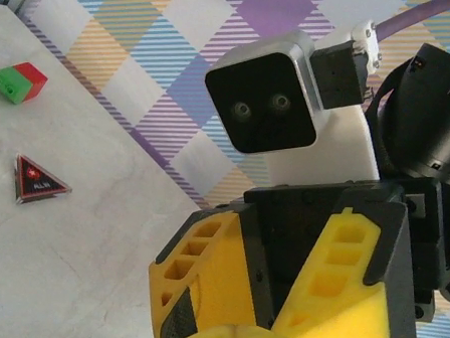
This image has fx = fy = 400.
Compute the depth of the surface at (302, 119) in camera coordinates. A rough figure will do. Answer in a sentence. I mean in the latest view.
It's about 0.16 m away.
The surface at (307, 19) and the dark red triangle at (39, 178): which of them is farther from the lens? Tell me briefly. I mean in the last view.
The surface at (307, 19).
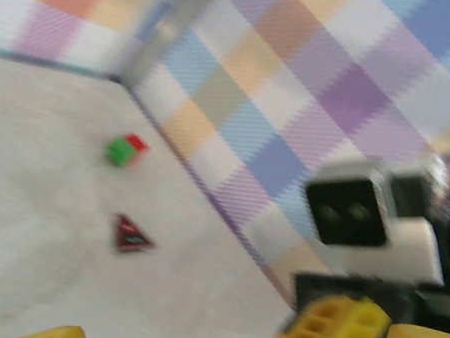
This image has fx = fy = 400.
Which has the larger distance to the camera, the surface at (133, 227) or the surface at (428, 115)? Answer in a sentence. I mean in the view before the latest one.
The surface at (133, 227) is the more distant one.
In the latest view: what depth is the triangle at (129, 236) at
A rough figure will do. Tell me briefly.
Roughly 0.48 m.
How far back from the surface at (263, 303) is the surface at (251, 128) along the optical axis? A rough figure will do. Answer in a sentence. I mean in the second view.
My estimate is 0.13 m.
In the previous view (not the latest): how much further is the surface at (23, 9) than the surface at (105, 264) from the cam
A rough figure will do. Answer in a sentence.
The gap is 0.29 m.
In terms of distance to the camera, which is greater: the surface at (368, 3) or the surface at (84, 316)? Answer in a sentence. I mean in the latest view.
The surface at (368, 3) is deeper.
